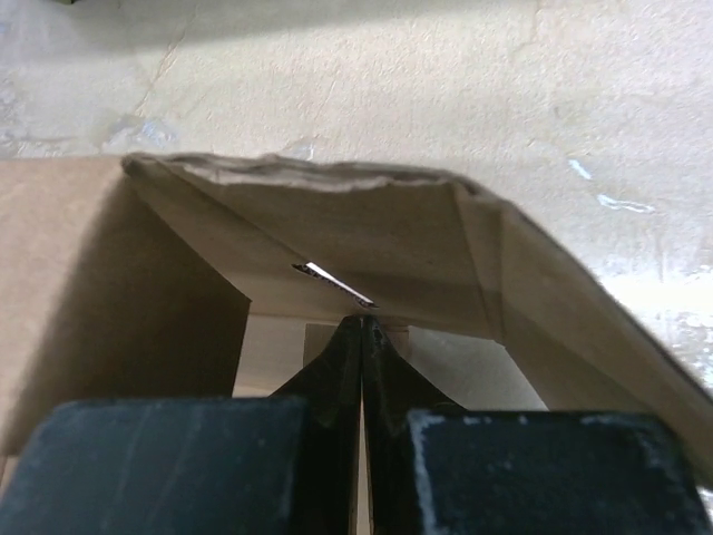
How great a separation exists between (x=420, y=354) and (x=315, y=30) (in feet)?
0.48

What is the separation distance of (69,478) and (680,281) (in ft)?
0.54

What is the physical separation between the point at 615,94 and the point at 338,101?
105mm

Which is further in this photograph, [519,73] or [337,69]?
[337,69]

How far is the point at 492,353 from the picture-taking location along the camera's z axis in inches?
6.20

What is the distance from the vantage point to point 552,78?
6.30 inches

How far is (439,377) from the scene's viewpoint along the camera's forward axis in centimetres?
16.1

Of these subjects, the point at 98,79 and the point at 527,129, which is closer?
the point at 527,129

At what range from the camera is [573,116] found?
6.16 inches

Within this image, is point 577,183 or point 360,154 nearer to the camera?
point 577,183

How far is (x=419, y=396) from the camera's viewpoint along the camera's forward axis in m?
0.08

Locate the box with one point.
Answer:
(368,240)

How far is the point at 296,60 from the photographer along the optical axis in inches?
7.65

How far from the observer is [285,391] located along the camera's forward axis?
83 millimetres

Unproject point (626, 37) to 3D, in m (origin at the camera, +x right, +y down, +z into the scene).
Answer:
(0.093, -0.084, 0.154)

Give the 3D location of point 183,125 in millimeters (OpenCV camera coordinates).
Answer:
(-88, -72, 209)

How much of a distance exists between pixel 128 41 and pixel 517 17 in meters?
0.19

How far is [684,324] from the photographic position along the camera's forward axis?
0.14m
